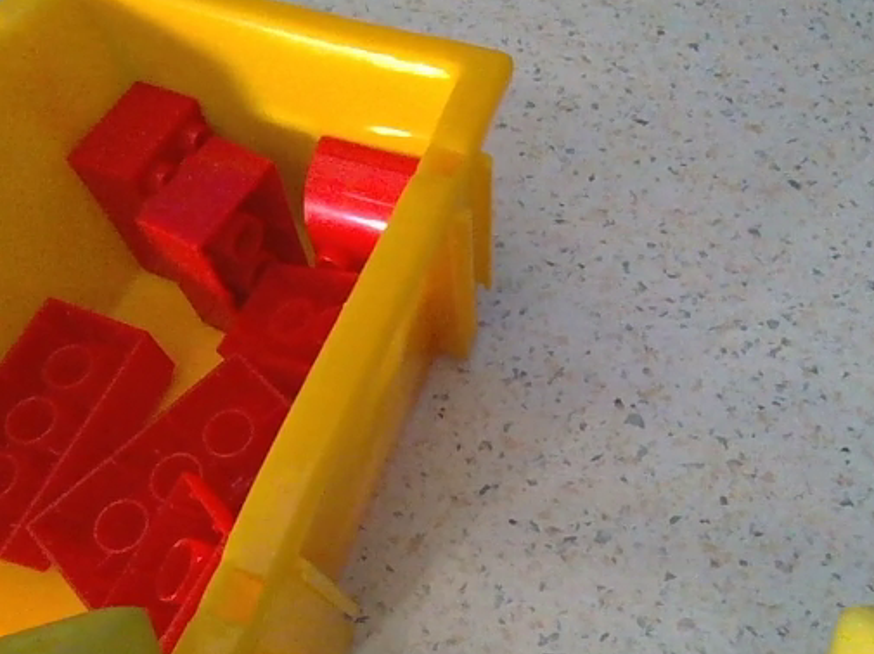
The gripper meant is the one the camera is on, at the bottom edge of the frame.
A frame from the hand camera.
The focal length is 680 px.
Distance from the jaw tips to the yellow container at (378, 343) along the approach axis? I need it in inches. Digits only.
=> 1.6
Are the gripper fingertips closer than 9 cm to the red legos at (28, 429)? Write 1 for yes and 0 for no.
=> 0
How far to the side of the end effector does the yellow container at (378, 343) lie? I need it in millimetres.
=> left: 19
